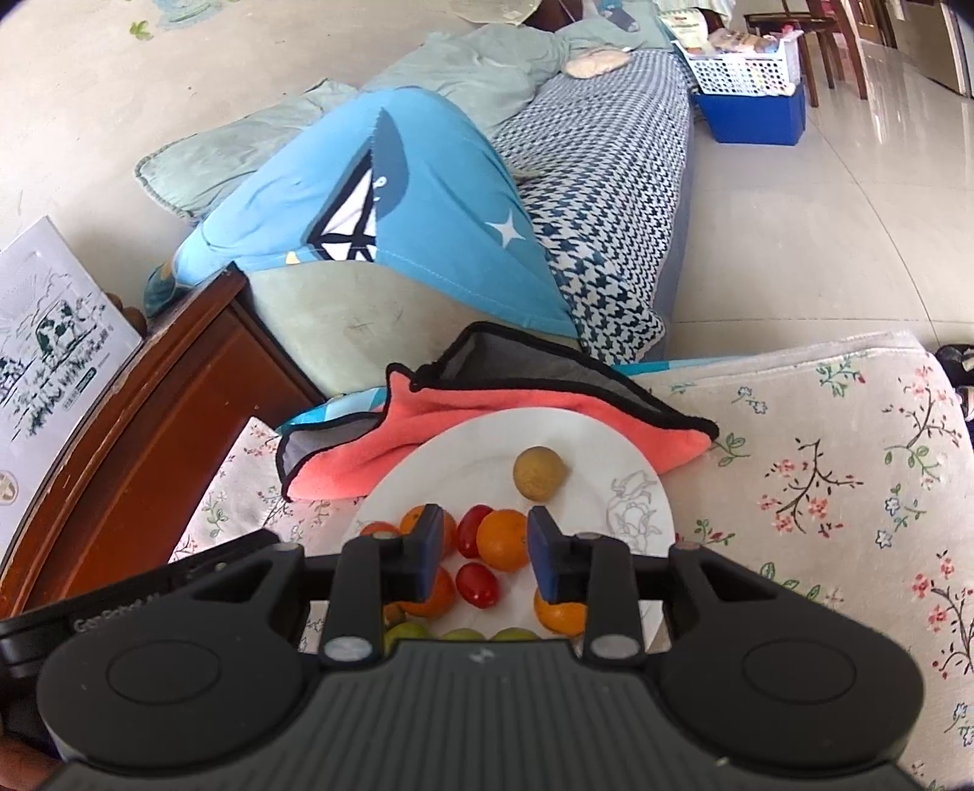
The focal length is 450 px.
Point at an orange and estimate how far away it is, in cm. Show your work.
Pixel: (503, 539)
Opposite edges: (500, 510), (503, 572)
Size in pixels = √((503 - 500)² + (572 - 510)²) = 62 px
Real size ≈ 3.1 cm
Depth = focal length × real size / size in pixels = 450 × 3.1 / 62 = 22.5 cm
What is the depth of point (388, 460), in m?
0.32
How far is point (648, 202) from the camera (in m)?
0.60
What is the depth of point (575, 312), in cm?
36.1
